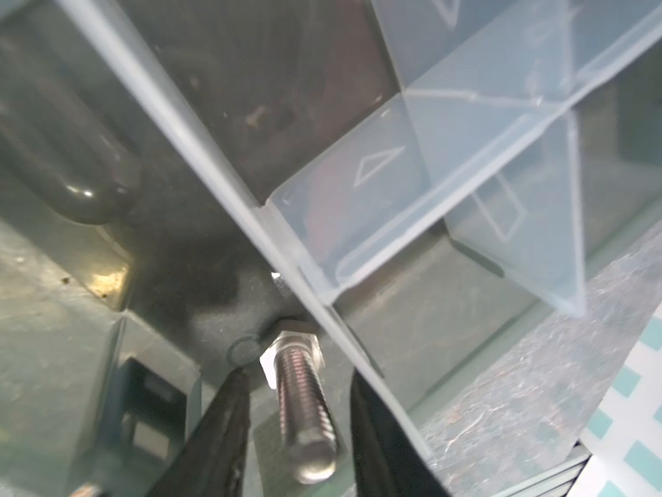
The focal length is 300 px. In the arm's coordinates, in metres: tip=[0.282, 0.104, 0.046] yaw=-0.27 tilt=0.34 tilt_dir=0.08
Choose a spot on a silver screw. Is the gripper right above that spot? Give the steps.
Silver screw: at (294, 355)
Spot straight below the gripper: (296, 390)
Error right in the picture ≈ 0.003 m
Error up in the picture ≈ 0.000 m
Picture right, in the arm's axes = (cos(yaw), sin(yaw)) = (cos(-0.27), sin(-0.27)) = (0.964, -0.267)
Picture up, in the arm's axes = (-sin(yaw), cos(yaw)) = (0.267, 0.964)
Move = error right × picture right + error up × picture up = 0.003 × (0.964, -0.267) + 0.000 × (0.267, 0.964) = (0.003, -0.001) m
Goal = tip + move = (0.282, 0.104) + (0.003, -0.001) = (0.285, 0.103) m
Distance to move = √(0.003² + (-0.001)²) = 0.003 m
Lined up (within 0.02 m)? 0.003 < 0.02, so yes
